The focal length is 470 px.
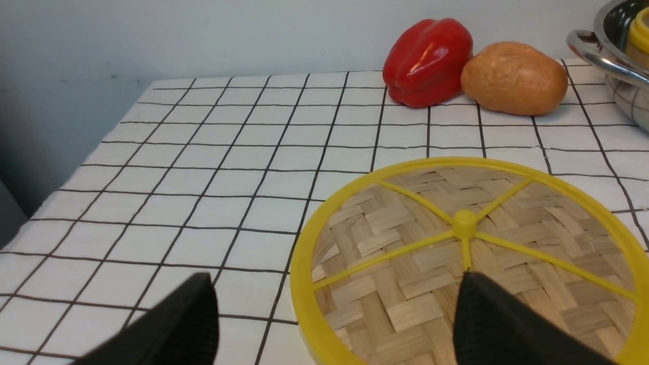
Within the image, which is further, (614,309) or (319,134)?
(319,134)

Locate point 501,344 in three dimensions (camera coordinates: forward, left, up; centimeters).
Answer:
(9.2, -3.5, -3.2)

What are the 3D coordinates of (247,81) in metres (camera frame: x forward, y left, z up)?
(0.524, 0.085, 0.112)

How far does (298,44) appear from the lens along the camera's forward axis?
50.7cm

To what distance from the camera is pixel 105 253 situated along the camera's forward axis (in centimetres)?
33.5

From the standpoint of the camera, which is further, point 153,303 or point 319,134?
point 319,134

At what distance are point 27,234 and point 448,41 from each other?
0.377 metres

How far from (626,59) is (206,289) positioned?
35.9 centimetres

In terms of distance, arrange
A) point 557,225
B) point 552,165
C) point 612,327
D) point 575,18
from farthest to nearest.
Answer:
point 575,18, point 552,165, point 557,225, point 612,327

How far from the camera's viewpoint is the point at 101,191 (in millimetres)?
391

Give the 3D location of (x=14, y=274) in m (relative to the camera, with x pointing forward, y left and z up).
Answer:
(0.327, 0.214, -0.064)

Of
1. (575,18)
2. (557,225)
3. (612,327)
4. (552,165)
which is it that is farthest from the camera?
(575,18)

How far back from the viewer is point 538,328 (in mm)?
87

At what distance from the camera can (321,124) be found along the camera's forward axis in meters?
0.443

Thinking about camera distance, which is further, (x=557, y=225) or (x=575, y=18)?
(x=575, y=18)

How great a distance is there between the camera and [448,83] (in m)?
0.436

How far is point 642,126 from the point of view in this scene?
0.378 meters

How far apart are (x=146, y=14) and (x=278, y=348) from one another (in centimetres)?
39.2

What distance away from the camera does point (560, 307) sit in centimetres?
24.6

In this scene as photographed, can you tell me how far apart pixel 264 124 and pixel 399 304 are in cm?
25.2

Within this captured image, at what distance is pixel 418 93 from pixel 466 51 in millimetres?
56

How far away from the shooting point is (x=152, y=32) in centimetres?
51.4

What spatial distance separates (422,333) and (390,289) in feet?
0.102
